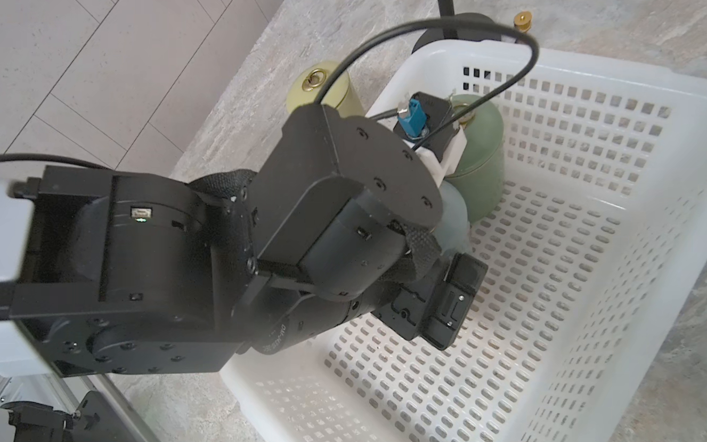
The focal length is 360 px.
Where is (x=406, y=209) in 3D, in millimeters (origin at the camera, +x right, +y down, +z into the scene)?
(21, -4, 142)

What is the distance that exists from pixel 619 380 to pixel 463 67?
26.7 centimetres

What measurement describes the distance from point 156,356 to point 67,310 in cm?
3.9

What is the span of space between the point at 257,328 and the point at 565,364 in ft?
0.784

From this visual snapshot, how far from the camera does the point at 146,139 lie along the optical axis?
2.240 ft

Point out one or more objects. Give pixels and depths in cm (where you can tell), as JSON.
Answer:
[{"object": "white basket", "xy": [625, 272], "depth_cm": 26.7}, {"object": "brass knob", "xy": [466, 118]}]

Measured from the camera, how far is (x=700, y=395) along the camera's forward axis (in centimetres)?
24.5

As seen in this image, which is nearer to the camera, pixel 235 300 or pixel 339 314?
pixel 235 300

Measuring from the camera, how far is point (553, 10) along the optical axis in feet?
1.516

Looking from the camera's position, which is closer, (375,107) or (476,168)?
(476,168)

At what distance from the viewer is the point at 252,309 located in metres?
0.158

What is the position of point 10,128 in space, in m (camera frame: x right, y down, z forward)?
(-0.501, -0.124, 0.551)

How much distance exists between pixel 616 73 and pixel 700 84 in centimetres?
5.0

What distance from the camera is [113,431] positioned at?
42.6 cm

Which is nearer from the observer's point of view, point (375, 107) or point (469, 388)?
point (469, 388)

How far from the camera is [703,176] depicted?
240mm

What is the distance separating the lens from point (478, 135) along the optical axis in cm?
30.3

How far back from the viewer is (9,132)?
1.808ft
